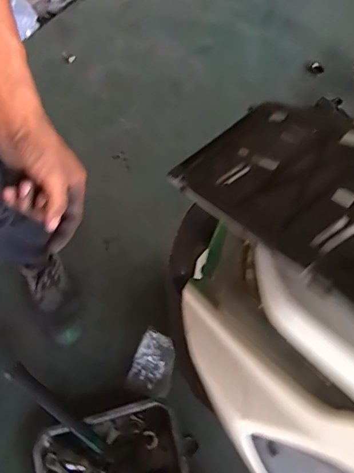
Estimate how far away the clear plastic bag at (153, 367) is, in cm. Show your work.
Opposite edges: (164, 334), (143, 394)
Physical size ≈ 14.1 cm
Size in the image = √((164 − 143)² + (394 − 334)²) = 64 px
Focal length ≈ 450 px
Distance = focal length × physical size / size in the image = 450 × 14.1 / 64 = 99.1 cm
